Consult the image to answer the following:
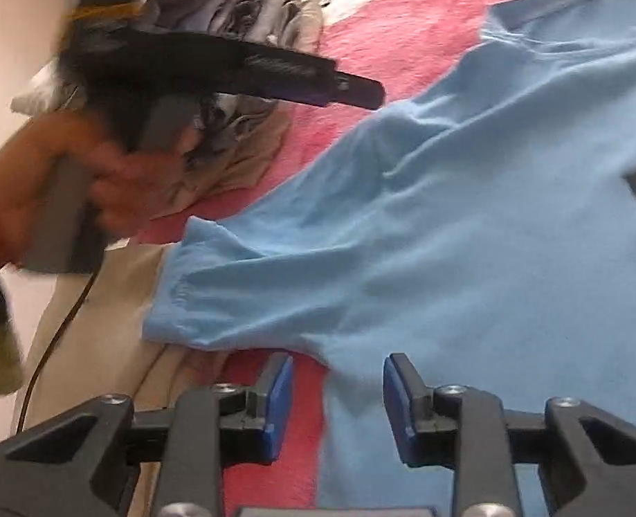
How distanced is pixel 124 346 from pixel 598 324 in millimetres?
264

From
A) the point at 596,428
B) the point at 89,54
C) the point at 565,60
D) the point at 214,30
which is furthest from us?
the point at 214,30

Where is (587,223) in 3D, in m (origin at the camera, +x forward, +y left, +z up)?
(0.190, -0.109, 0.014)

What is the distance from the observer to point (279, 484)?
0.734ft

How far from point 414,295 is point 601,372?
9.8 centimetres

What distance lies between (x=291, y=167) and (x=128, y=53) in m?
0.202

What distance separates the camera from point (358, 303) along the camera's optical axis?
0.841 ft

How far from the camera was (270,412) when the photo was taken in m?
0.098

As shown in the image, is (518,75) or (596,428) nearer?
(596,428)

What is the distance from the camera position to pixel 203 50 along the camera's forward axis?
0.695 feet

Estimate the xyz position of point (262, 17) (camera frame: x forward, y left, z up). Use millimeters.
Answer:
(462, 55, 233)

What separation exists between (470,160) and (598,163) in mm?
70

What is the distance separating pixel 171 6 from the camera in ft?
1.225

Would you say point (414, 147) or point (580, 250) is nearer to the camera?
point (580, 250)

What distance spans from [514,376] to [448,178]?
0.119 meters

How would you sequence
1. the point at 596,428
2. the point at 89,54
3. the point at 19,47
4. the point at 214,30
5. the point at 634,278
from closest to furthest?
the point at 596,428 < the point at 634,278 < the point at 89,54 < the point at 214,30 < the point at 19,47

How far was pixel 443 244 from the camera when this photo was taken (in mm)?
239

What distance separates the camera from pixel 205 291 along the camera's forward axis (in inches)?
11.80

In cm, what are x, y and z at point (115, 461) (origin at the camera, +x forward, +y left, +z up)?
(7.7, 3.4, -3.4)

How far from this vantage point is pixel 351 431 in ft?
0.698

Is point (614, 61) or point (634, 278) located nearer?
point (634, 278)

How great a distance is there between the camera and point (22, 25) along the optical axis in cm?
121.2

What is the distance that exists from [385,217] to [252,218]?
0.373 ft
